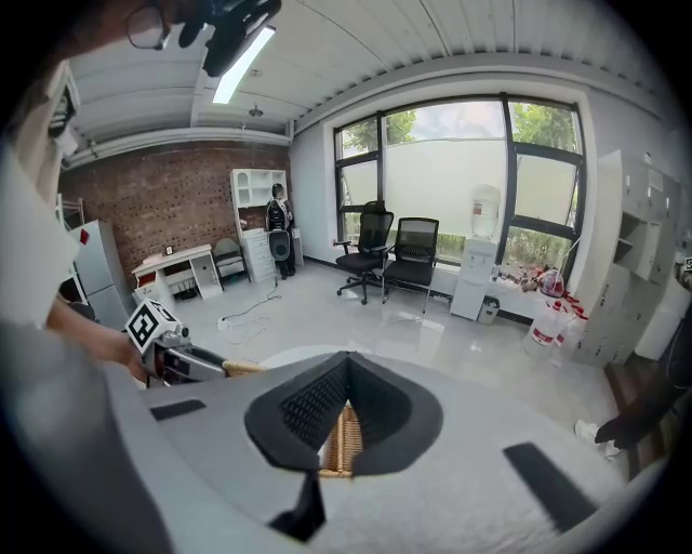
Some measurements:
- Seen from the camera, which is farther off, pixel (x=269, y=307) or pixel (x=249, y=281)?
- Pixel (x=249, y=281).
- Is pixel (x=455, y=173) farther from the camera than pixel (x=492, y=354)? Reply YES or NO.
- YES.
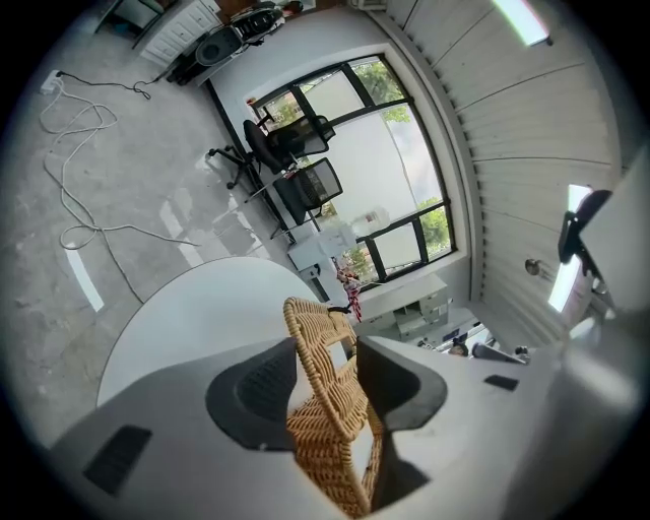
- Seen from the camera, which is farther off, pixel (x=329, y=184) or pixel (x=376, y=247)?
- Pixel (x=376, y=247).
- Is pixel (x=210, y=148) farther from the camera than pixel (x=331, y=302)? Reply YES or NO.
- NO.
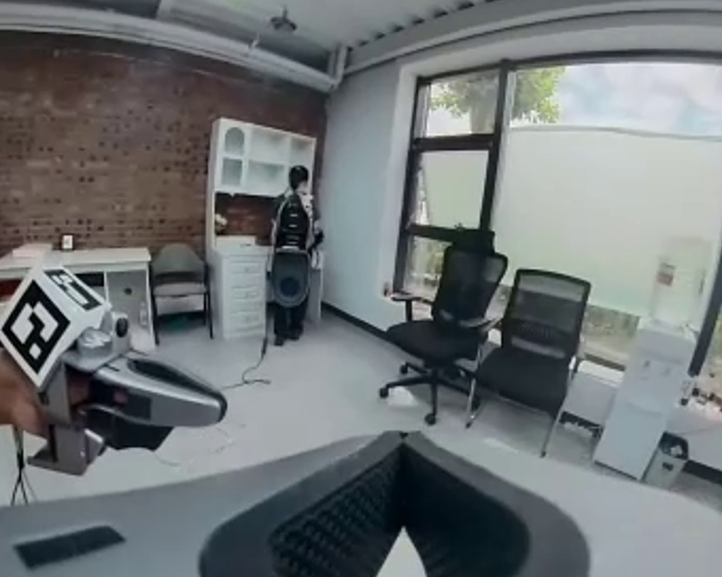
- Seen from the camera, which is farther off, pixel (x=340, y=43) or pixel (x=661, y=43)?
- Pixel (x=340, y=43).
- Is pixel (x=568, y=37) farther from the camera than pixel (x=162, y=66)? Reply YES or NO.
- NO.
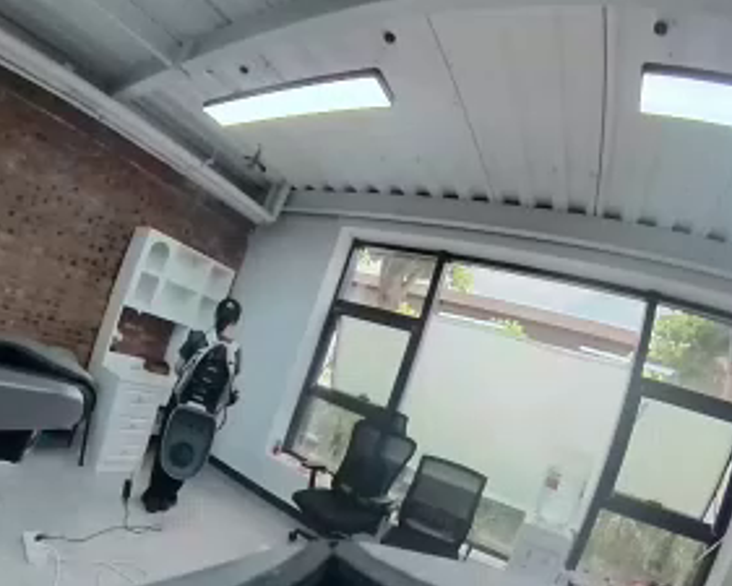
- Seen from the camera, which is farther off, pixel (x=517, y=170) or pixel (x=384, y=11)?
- Pixel (x=517, y=170).
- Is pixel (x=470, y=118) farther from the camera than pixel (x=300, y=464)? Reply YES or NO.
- NO.
